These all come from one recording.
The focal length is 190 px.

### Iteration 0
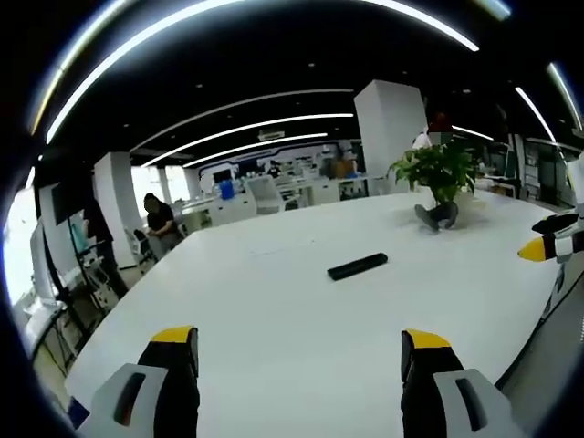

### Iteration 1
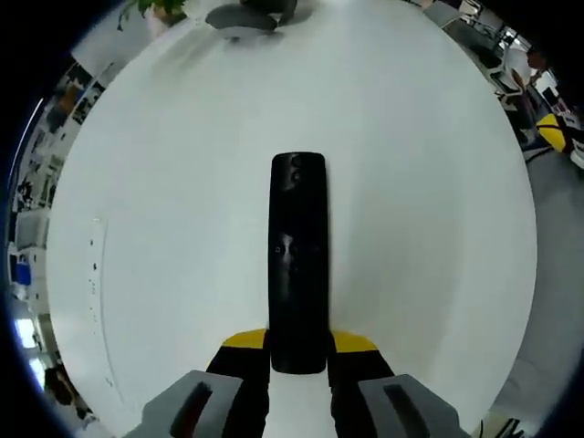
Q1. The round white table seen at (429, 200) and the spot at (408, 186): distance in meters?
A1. 0.022

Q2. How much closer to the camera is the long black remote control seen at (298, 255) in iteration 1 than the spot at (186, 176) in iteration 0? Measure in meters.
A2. 4.238

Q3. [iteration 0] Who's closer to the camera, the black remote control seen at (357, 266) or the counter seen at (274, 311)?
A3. counter

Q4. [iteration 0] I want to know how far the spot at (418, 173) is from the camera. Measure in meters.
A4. 0.596

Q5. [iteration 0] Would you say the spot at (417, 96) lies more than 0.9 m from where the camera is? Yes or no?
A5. yes

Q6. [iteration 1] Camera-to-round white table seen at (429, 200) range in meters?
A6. 0.130

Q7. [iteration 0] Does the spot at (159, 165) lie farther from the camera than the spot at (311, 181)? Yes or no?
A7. yes

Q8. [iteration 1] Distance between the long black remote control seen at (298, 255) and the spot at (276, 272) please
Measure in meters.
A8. 0.016

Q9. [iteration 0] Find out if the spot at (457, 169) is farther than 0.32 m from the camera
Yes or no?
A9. yes

